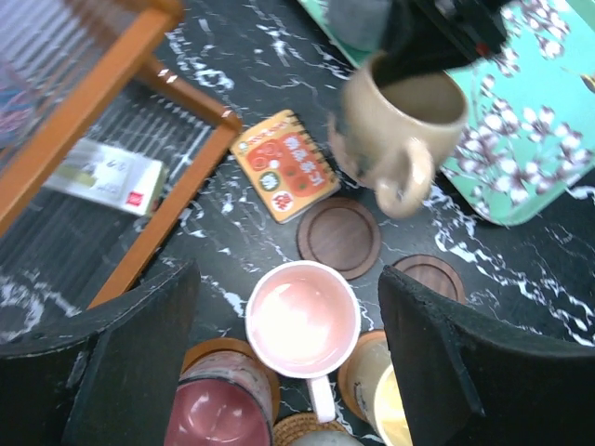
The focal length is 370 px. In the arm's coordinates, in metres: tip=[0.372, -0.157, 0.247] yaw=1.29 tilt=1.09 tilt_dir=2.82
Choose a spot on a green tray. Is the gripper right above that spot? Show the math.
Green tray: pixel (525, 148)
Spot straight below the gripper: (272, 289)
Error right in the picture ≈ 0.292 m
Error up in the picture ≈ 0.167 m
Picture right, in the arm's axes = (cos(yaw), sin(yaw)) = (cos(1.29), sin(1.29)) = (0.277, 0.961)
Picture up, in the arm's axes = (-sin(yaw), cos(yaw)) = (-0.961, 0.277)
Move = error right * picture right + error up * picture up = 0.292 * (0.277, 0.961) + 0.167 * (-0.961, 0.277) = (-0.080, 0.327) m
New position = tip + move = (0.372, -0.157) + (-0.080, 0.327) = (0.292, 0.170) m
Distance to move = sqrt((-0.080)^2 + 0.327^2) = 0.337 m
Lined up (within 0.02 m)? 0.337 >= 0.02, so no
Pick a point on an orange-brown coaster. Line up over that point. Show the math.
Orange-brown coaster: pixel (219, 344)
Spot straight below the gripper: (272, 289)
Error right in the picture ≈ -0.048 m
Error up in the picture ≈ -0.050 m
Picture right, in the arm's axes = (cos(yaw), sin(yaw)) = (cos(1.29), sin(1.29)) = (0.277, 0.961)
Picture up, in the arm's axes = (-sin(yaw), cos(yaw)) = (-0.961, 0.277)
Move = error right * picture right + error up * picture up = -0.048 * (0.277, 0.961) + (-0.050) * (-0.961, 0.277) = (0.035, -0.060) m
New position = tip + move = (0.372, -0.157) + (0.035, -0.060) = (0.407, -0.217) m
Distance to move = sqrt(0.035^2 + (-0.060)^2) = 0.069 m
Lined up before moving (within 0.02 m)? 0.069 >= 0.02, so no
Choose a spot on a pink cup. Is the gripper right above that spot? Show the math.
Pink cup: pixel (302, 308)
Spot straight below the gripper: (272, 289)
Error right in the picture ≈ 0.033 m
Error up in the picture ≈ -0.016 m
Picture right, in the arm's axes = (cos(yaw), sin(yaw)) = (cos(1.29), sin(1.29)) = (0.277, 0.961)
Picture up, in the arm's axes = (-sin(yaw), cos(yaw)) = (-0.961, 0.277)
Move = error right * picture right + error up * picture up = 0.033 * (0.277, 0.961) + (-0.016) * (-0.961, 0.277) = (0.025, 0.027) m
New position = tip + move = (0.372, -0.157) + (0.025, 0.027) = (0.397, -0.130) m
Distance to move = sqrt(0.025^2 + 0.027^2) = 0.037 m
Lined up (within 0.02 m)? 0.037 >= 0.02, so no
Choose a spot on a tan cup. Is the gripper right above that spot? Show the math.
Tan cup: pixel (403, 127)
Spot straight below the gripper: (272, 289)
Error right in the picture ≈ 0.083 m
Error up in the picture ≈ 0.105 m
Picture right, in the arm's axes = (cos(yaw), sin(yaw)) = (cos(1.29), sin(1.29)) = (0.277, 0.961)
Picture up, in the arm's axes = (-sin(yaw), cos(yaw)) = (-0.961, 0.277)
Move = error right * picture right + error up * picture up = 0.083 * (0.277, 0.961) + 0.105 * (-0.961, 0.277) = (-0.078, 0.109) m
New position = tip + move = (0.372, -0.157) + (-0.078, 0.109) = (0.294, -0.048) m
Distance to move = sqrt((-0.078)^2 + 0.109^2) = 0.134 m
Lined up (within 0.02 m)? 0.134 >= 0.02, so no
